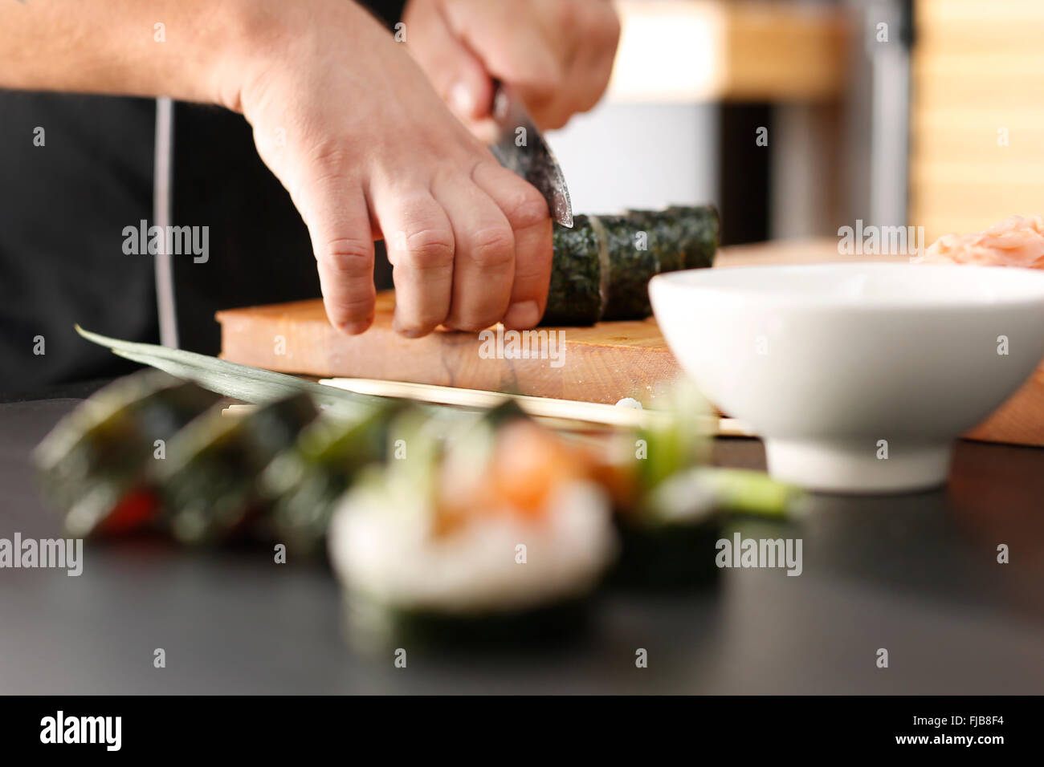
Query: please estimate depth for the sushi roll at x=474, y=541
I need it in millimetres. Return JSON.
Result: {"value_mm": 309}
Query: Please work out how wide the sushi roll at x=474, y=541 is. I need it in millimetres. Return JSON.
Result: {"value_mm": 49}
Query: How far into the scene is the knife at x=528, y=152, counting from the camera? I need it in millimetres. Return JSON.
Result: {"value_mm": 599}
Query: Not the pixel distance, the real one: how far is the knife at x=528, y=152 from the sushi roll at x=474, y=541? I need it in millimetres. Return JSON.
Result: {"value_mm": 310}
